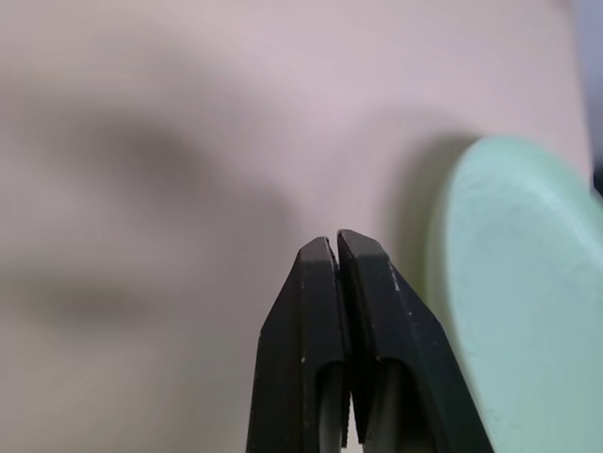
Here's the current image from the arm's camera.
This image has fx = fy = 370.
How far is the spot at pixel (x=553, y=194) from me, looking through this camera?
Somewhere near 236 mm.
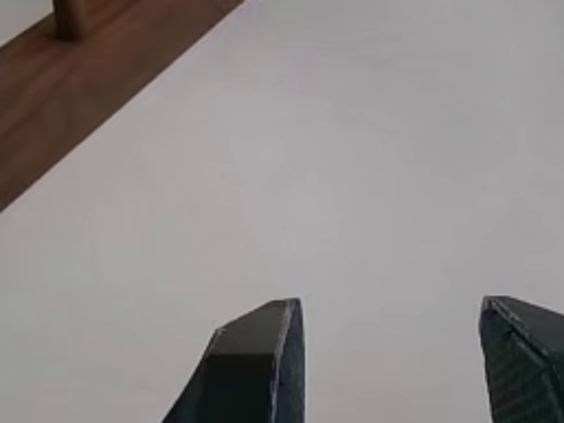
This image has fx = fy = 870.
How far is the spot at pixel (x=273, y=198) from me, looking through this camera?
Somewhere near 213 mm.
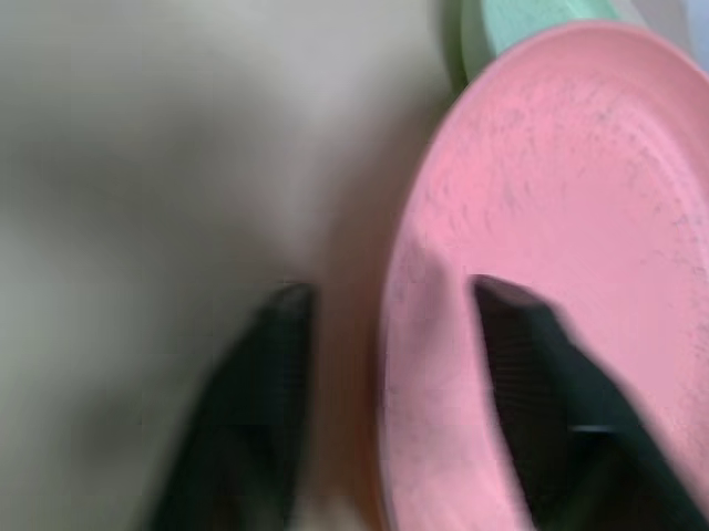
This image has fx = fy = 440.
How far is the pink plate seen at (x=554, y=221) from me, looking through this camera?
Somewhere near 157 mm.
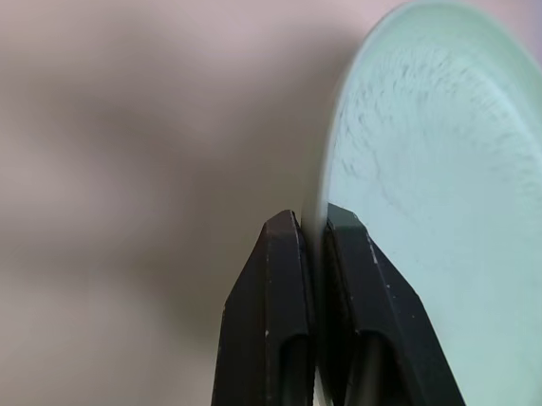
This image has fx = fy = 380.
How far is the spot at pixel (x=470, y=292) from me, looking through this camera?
Somewhere near 146 mm.
